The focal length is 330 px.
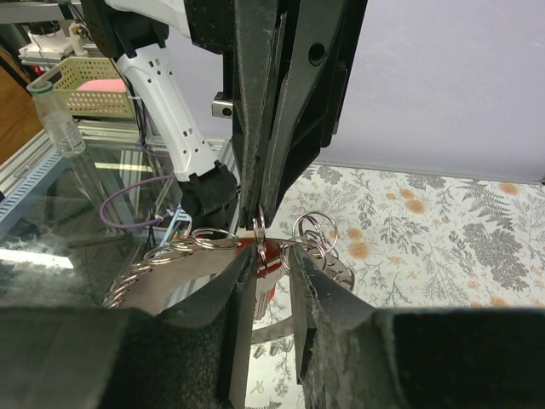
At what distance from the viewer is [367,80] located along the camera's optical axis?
708 millimetres

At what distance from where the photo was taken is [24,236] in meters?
0.632

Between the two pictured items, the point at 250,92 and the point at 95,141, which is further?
the point at 95,141

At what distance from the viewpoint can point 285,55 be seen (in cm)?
15.2

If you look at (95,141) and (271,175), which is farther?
(95,141)

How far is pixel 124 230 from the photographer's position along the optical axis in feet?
2.118

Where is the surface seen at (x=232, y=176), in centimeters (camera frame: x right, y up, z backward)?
(-7.3, 5.3, -55.9)

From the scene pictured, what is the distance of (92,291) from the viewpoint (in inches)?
21.64

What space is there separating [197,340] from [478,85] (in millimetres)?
815

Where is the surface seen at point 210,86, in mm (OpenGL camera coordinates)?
(-150, 283, -771)

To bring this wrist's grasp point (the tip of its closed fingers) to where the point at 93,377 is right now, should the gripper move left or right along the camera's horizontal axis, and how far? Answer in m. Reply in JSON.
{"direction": "left", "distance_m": 0.016}

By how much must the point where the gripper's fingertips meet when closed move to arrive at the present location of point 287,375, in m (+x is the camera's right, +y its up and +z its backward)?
(0.017, -0.214, -0.312)

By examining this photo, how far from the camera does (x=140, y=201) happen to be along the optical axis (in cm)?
70.5

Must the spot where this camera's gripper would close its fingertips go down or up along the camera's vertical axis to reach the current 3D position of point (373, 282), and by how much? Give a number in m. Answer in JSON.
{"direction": "down", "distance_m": 0.108}

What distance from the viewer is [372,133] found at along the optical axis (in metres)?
0.796

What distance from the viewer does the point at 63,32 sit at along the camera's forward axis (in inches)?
46.76

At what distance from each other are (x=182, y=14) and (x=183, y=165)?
0.785ft

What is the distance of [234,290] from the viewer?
0.300 feet

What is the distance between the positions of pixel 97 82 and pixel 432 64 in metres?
0.948

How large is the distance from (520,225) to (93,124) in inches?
41.89

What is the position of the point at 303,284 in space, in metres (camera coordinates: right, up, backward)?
(0.008, -0.022, -0.098)

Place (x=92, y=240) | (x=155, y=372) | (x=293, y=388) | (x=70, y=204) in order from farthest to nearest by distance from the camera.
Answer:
(x=70, y=204), (x=92, y=240), (x=293, y=388), (x=155, y=372)

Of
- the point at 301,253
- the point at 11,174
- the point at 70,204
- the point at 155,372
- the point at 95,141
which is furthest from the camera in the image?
the point at 95,141

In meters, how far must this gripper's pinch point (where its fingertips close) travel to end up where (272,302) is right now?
0.413

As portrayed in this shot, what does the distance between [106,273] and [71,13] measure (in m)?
0.529

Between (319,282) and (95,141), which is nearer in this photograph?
(319,282)

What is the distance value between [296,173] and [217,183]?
0.370m
